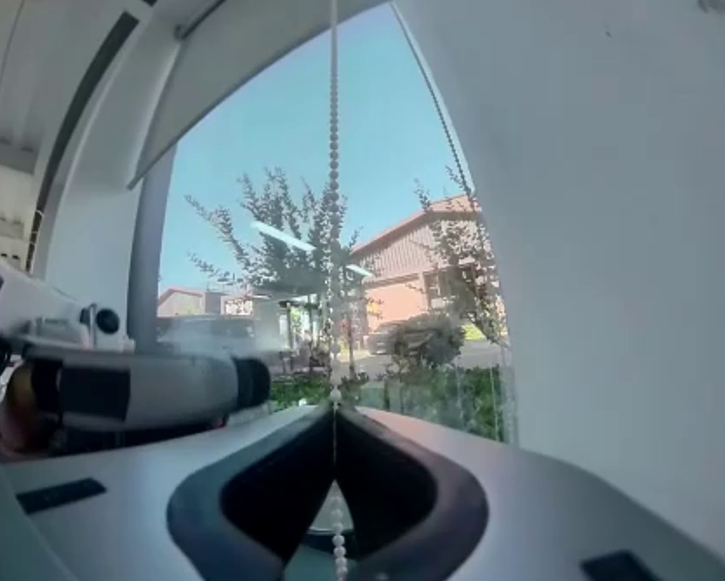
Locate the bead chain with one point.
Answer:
(334, 207)

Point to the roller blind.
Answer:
[246,51]

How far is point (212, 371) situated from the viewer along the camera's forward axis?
0.087 m

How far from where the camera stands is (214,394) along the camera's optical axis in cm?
8.4

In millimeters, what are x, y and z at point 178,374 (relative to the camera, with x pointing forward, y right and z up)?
(80, -66, -32)

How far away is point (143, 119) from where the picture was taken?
1.785ft

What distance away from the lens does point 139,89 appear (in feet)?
1.712

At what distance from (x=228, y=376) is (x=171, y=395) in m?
0.022

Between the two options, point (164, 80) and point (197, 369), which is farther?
point (164, 80)

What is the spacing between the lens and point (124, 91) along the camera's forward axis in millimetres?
475

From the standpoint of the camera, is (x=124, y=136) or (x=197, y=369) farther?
(x=124, y=136)

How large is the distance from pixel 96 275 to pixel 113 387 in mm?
634

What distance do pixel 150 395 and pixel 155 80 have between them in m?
1.084

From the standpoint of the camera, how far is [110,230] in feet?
1.535

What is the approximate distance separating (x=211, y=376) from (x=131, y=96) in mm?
979

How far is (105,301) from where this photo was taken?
444 mm

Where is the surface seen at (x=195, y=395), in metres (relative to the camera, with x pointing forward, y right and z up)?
(0.080, -0.059, -0.039)

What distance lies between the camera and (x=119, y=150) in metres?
0.484
